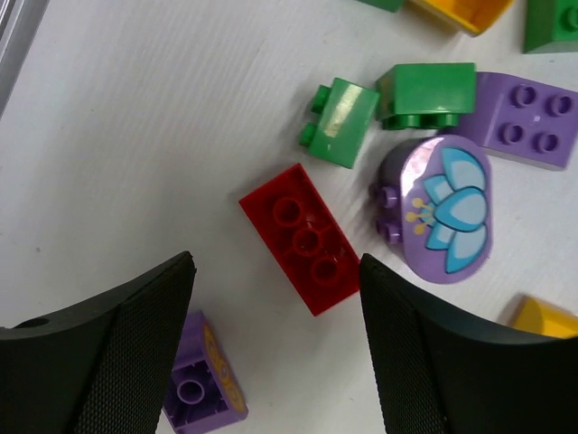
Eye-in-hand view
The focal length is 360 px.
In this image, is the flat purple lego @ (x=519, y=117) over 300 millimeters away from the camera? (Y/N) N
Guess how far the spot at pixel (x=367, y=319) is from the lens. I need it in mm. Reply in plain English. 132 millimeters or so.
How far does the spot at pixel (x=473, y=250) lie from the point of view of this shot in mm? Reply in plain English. Roughly 149 millimeters from the viewpoint.
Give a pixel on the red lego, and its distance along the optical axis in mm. (x=307, y=240), 158 millimeters
